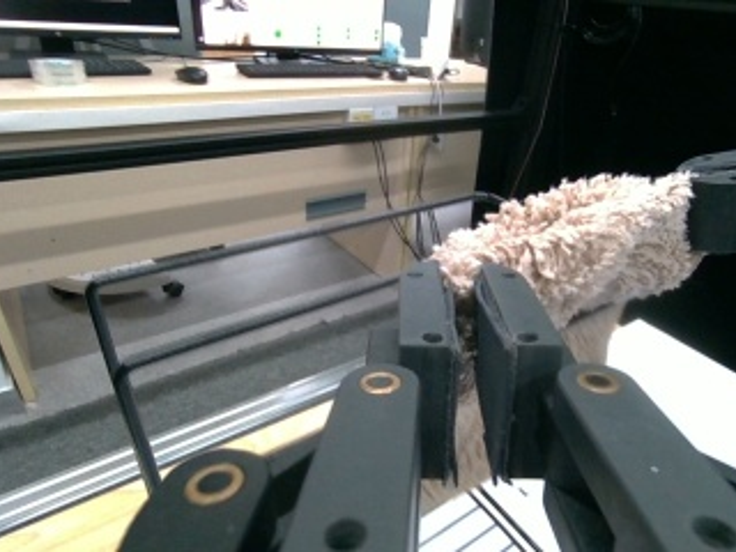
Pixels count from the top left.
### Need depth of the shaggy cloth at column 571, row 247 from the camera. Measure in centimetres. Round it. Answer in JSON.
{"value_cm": 12}

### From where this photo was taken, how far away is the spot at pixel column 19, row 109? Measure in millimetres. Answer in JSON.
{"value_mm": 1025}

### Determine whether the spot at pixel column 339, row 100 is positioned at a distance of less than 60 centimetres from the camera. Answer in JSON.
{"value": false}

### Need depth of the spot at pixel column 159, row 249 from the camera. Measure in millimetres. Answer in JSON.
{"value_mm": 1350}

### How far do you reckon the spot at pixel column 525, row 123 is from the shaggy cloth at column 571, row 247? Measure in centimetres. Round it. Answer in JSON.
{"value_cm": 140}

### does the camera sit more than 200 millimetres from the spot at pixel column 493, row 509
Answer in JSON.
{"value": true}

